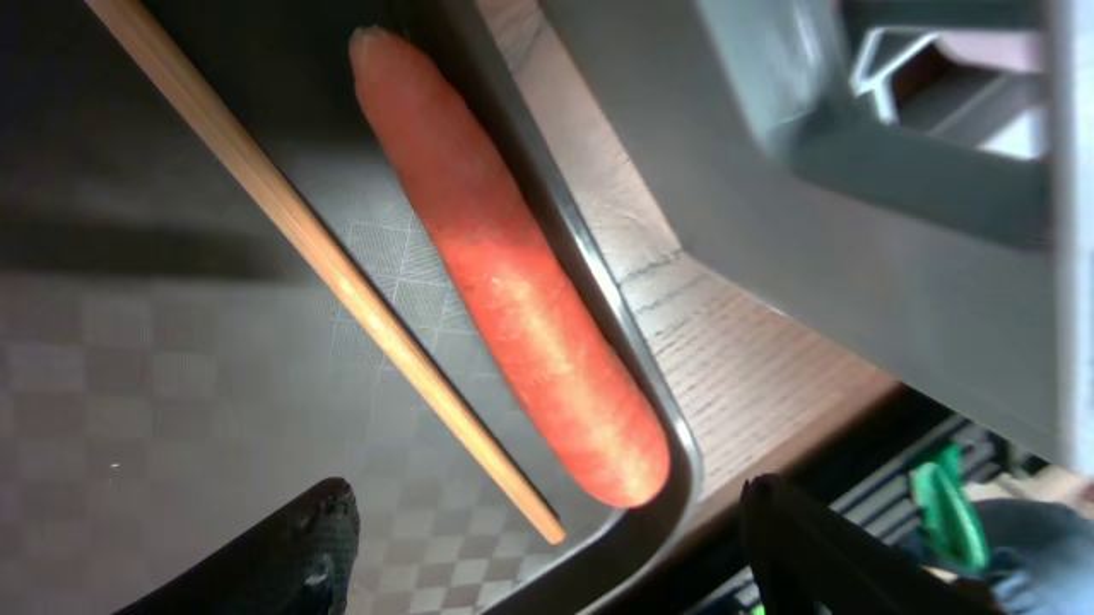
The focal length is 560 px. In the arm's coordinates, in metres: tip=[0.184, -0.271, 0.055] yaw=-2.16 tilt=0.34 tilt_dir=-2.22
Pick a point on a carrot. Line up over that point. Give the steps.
Carrot: pixel (571, 383)
Going straight down, the gripper lands at: (470, 335)
Offset right in the image: about 0.019 m
Offset up in the image: about -0.004 m
Image right, in the arm's axes = (cos(yaw), sin(yaw)) = (cos(-2.16), sin(-2.16)) = (-0.556, -0.831)
Image up, in the arm's axes = (-sin(yaw), cos(yaw)) = (0.831, -0.556)
Move = offset right * image right + offset up * image up = 0.019 * (-0.556, -0.831) + (-0.004) * (0.831, -0.556) = (-0.014, -0.014) m
Goal = tip + move = (0.184, -0.271) + (-0.014, -0.014) = (0.170, -0.285) m
Length of the move = sqrt((-0.014)^2 + (-0.014)^2) = 0.01980 m
Lined up before moving (within 0.02 m)? 0.01980 < 0.02, so yes
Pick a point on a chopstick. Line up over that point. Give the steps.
Chopstick: pixel (142, 40)
Going straight down, the gripper lands at: (470, 335)
Offset right in the image: about -0.054 m
Offset up in the image: about 0.071 m
Image right, in the arm's axes = (cos(yaw), sin(yaw)) = (cos(-2.16), sin(-2.16)) = (-0.556, -0.831)
Image up, in the arm's axes = (-sin(yaw), cos(yaw)) = (0.831, -0.556)
Move = offset right * image right + offset up * image up = -0.054 * (-0.556, -0.831) + 0.071 * (0.831, -0.556) = (0.089, 0.005) m
Goal = tip + move = (0.184, -0.271) + (0.089, 0.005) = (0.273, -0.266) m
Length of the move = sqrt(0.089^2 + 0.005^2) = 0.089 m
Lined up before moving (within 0.02 m)? 0.089 >= 0.02, so no
